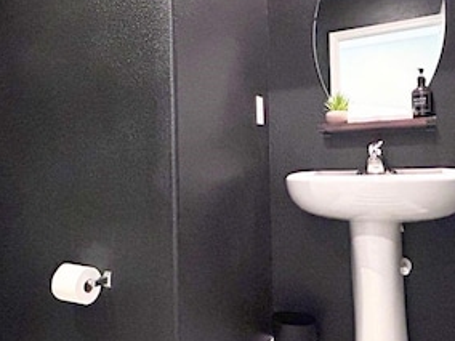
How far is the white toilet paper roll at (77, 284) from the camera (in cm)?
123.2
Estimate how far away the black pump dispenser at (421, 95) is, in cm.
162.7
